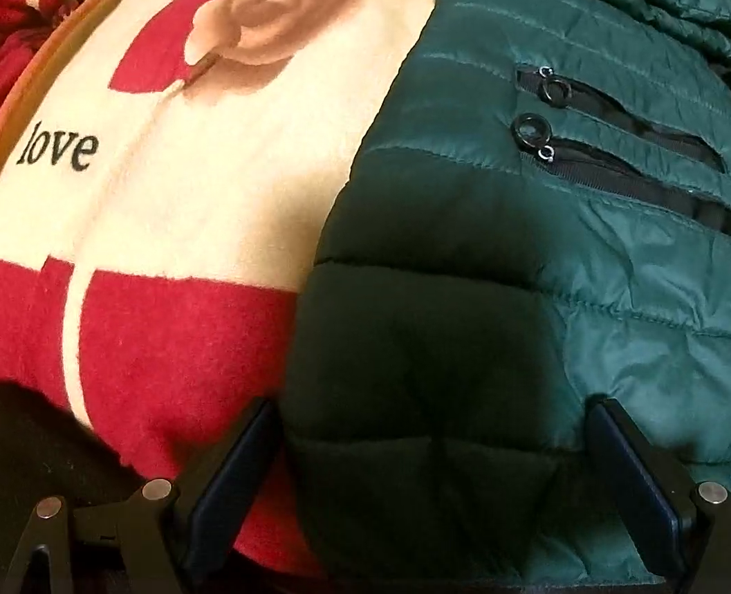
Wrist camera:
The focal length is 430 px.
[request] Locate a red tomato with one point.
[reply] This image doesn't seem to have a red tomato in it.
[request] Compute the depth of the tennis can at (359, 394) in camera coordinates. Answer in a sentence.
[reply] I can't spot any tennis can.
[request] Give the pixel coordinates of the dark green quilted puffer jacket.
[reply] (612, 231)
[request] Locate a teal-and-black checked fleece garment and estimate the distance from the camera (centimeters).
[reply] The camera can't see the teal-and-black checked fleece garment from here.
